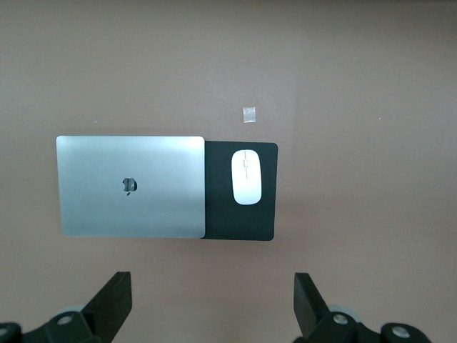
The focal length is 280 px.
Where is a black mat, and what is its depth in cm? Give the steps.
Position in the image: (218, 217)
Endpoints: (238, 240), (240, 142)
Span in the image = sqrt((240 - 238)**2 + (240 - 142)**2) = 98 px
Physical span ~ 20.5 cm
Depth = focal length * physical span / span in the image = 280 * 20.5 / 98 = 58.6 cm
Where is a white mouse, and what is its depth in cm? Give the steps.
Position in the image: (246, 178)
Endpoints: (244, 150), (248, 204)
Span in the image = sqrt((248 - 244)**2 + (204 - 150)**2) = 54 px
Physical span ~ 11.2 cm
Depth = focal length * physical span / span in the image = 280 * 11.2 / 54 = 58.1 cm
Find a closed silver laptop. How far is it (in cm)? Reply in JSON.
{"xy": [129, 186], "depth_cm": 56.6}
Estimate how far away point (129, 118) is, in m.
0.56
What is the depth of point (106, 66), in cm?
54.9
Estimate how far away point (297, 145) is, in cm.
56.5
